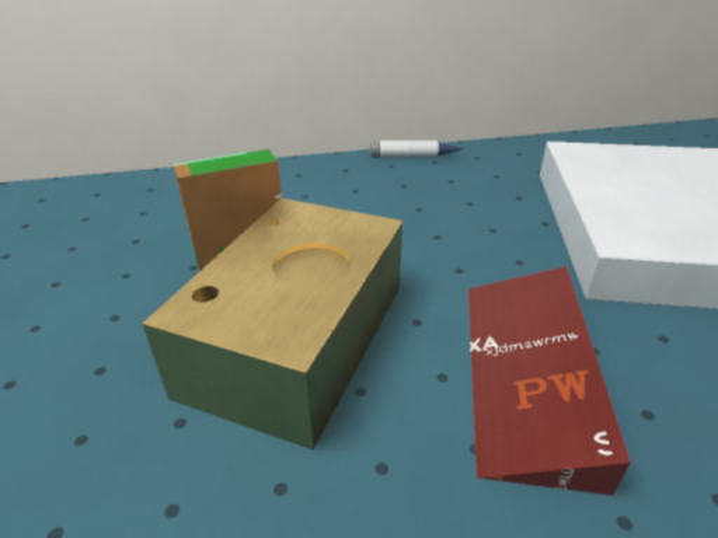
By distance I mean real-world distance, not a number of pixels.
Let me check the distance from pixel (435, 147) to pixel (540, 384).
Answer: About 0.289 m.
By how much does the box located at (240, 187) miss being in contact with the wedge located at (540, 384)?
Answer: About 0.120 m.
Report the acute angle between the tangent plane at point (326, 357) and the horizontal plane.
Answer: About 90 deg.
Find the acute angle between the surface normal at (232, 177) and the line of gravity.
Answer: About 90 deg.
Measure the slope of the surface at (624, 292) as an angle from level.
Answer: About 90 deg.
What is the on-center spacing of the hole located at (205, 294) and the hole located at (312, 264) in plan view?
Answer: About 0.052 m.
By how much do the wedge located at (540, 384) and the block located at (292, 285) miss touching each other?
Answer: About 0.042 m.
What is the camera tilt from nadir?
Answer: About 55 deg.
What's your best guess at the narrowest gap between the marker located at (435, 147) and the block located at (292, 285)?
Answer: About 0.181 m.
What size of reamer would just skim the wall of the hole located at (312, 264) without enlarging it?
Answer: About 0.039 m.
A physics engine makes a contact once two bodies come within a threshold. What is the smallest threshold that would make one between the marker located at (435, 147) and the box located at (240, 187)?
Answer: About 0.164 m.
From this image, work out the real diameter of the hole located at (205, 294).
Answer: About 0.012 m.
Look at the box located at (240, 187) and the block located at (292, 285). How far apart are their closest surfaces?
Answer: About 0.004 m.
